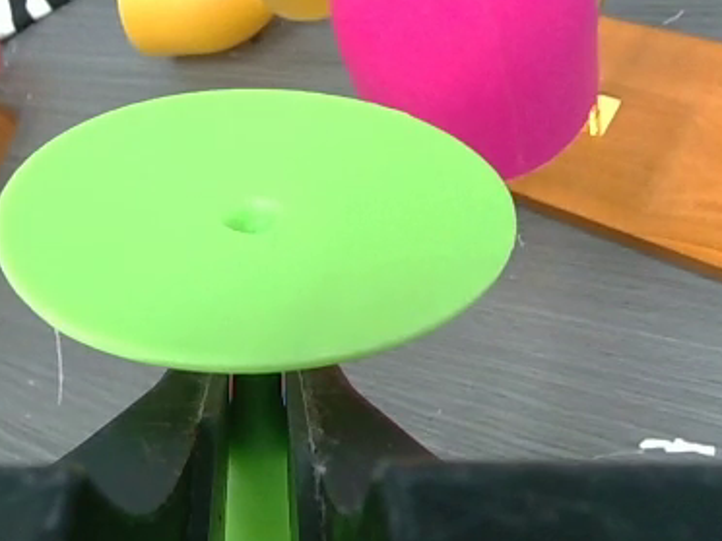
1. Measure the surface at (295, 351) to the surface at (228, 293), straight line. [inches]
Best guess: 0.5in.
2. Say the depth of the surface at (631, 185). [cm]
That's 41.2cm.
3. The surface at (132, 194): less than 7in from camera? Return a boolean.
True
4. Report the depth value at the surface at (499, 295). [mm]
Roughly 432mm from the viewpoint.
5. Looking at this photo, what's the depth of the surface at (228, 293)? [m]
The surface at (228, 293) sits about 0.095m away.
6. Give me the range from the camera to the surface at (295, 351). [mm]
Approximately 87mm.
